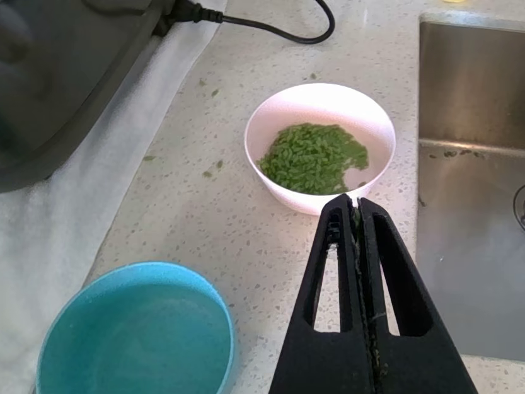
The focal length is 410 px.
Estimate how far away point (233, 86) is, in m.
0.386
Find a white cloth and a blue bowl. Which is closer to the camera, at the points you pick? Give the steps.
White cloth: pixel (4, 248), depth ≈ 30.0 cm
Blue bowl: pixel (139, 350), depth ≈ 27.0 cm
Comparison: 27.0 < 30.0
Answer: blue bowl
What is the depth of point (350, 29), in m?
0.420
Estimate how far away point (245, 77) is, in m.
0.391
